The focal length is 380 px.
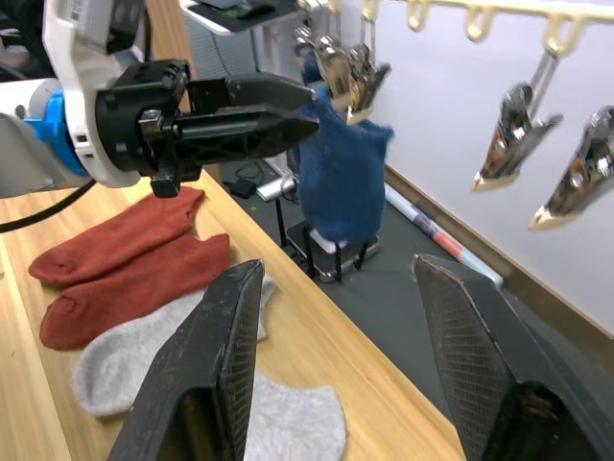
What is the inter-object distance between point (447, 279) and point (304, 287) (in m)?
0.296

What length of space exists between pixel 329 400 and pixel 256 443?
0.205ft

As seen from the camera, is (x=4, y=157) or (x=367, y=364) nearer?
(x=4, y=157)

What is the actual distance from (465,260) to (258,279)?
1.143 m

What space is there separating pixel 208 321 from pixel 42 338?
36.1 cm

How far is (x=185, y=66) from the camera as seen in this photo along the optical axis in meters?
0.223

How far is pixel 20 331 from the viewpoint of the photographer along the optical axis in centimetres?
35.3

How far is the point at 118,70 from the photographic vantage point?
8.41 inches

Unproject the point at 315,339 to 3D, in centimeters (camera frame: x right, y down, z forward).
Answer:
(0.7, 9.8, 33.3)

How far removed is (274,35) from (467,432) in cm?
119.5

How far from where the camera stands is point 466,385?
0.072 metres

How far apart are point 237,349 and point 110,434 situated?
0.286 metres

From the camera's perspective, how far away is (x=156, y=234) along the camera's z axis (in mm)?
415

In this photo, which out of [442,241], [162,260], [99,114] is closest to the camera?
[99,114]

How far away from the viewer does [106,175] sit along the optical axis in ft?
0.682

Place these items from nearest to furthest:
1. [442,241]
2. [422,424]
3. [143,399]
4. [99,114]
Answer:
[143,399]
[99,114]
[422,424]
[442,241]

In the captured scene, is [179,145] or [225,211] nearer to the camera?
[179,145]

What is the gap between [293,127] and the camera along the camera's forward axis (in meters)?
0.197

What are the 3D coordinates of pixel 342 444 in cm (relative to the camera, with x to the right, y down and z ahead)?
(2.6, 15.6, 27.0)

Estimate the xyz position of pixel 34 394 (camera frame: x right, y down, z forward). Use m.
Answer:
(-0.228, 0.138, 0.309)

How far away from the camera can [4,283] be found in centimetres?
39.5

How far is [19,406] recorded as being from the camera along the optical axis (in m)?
0.302

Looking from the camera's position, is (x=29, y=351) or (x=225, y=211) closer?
(x=29, y=351)
